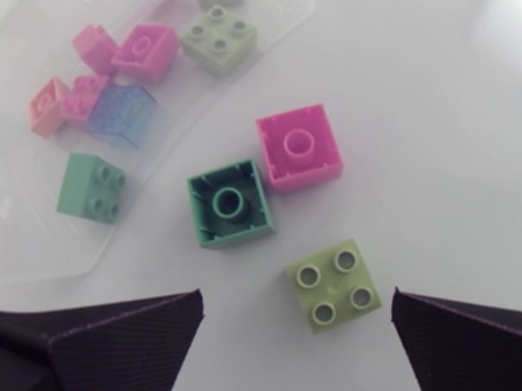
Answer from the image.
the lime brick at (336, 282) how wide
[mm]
Approx. 31 mm.
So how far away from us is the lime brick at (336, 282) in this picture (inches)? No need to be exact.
Approx. 5 in.
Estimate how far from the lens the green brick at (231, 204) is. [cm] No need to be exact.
Approx. 13 cm.
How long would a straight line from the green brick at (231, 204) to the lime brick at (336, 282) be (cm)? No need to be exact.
Approx. 6 cm.
